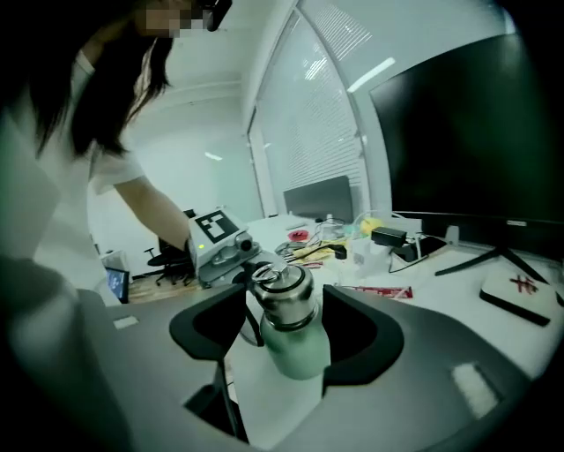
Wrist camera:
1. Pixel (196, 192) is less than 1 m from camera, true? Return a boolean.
false
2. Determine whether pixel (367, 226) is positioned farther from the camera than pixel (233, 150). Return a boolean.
false
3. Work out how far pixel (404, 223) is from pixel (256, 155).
2.28 m
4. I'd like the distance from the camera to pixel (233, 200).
2.44 m
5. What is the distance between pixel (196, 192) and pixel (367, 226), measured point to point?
2.67 m
